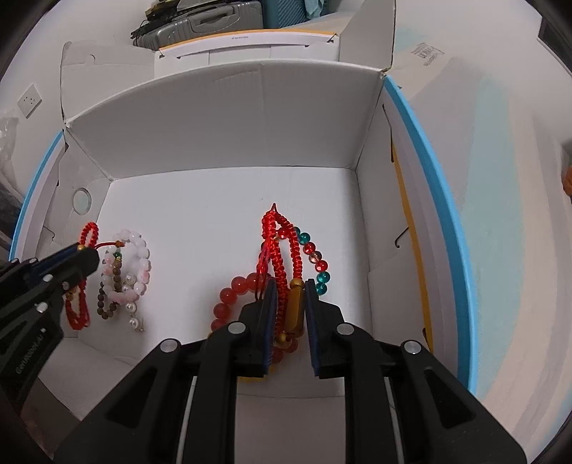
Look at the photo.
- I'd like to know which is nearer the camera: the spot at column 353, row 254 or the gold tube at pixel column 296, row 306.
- The gold tube at pixel column 296, row 306.
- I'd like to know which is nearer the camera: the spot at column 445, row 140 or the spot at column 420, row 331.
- The spot at column 420, row 331.
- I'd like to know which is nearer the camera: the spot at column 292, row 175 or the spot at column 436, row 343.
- The spot at column 436, row 343.
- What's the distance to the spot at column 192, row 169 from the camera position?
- Approx. 22.6 centimeters.
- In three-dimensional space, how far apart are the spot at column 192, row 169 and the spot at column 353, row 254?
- Approx. 19.5 centimeters.
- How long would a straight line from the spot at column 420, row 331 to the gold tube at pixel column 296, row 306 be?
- Approx. 6.8 centimeters.
